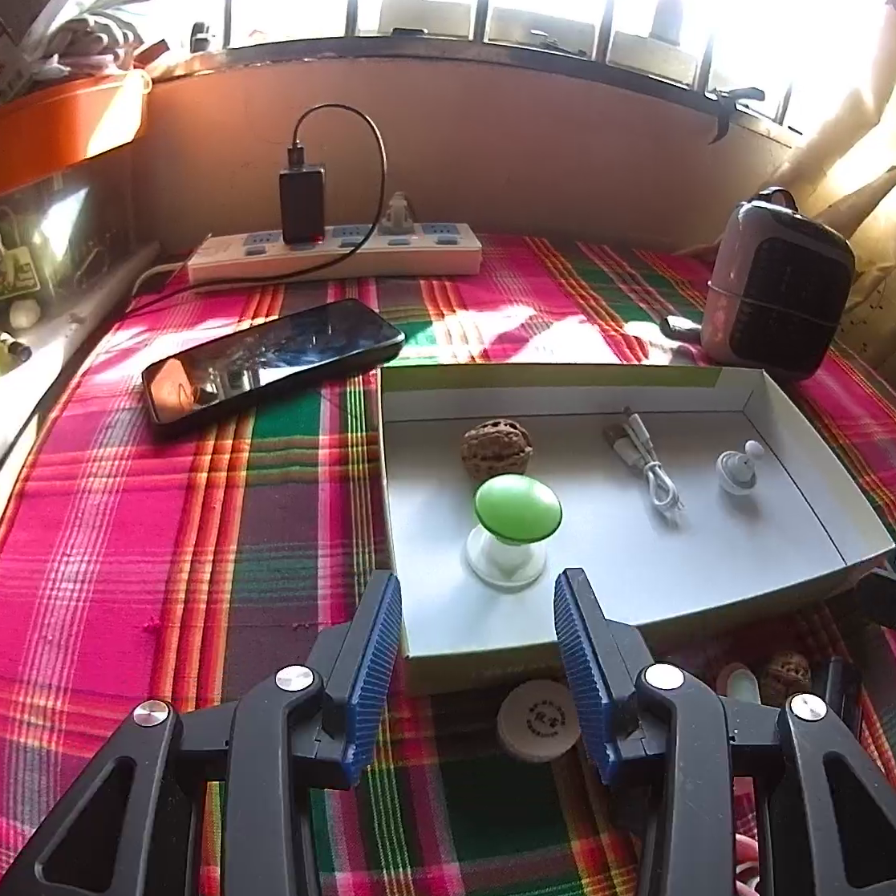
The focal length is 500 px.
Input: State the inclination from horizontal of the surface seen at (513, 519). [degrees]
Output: 5
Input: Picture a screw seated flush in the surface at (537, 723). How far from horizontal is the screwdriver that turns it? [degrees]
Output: 87
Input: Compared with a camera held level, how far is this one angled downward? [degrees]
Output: 43
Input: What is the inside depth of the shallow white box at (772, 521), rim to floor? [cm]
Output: 3.2
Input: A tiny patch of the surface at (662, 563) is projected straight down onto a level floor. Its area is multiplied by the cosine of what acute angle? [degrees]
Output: 1
